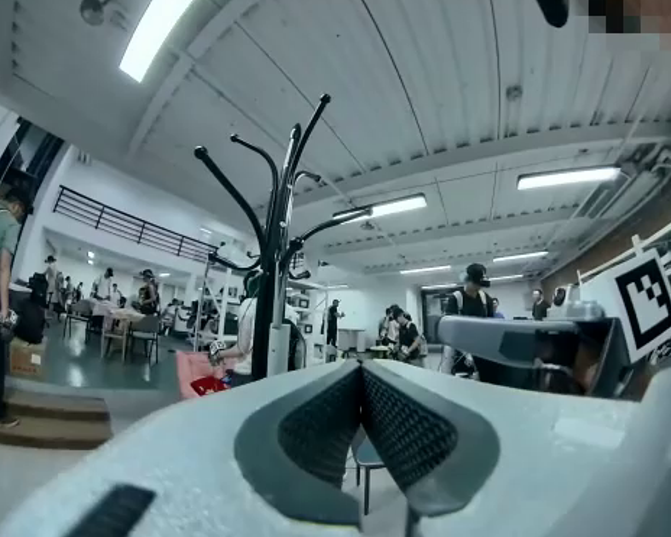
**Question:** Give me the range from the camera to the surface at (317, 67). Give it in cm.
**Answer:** 118.5 centimetres

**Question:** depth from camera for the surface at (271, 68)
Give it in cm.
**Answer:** 119.6 centimetres

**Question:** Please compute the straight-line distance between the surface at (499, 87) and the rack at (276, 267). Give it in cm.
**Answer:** 202.7 centimetres

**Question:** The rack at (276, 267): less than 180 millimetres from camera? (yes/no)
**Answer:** No

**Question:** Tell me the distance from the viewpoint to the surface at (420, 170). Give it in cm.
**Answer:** 201.9 centimetres

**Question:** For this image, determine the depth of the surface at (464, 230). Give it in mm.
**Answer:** 3225 millimetres

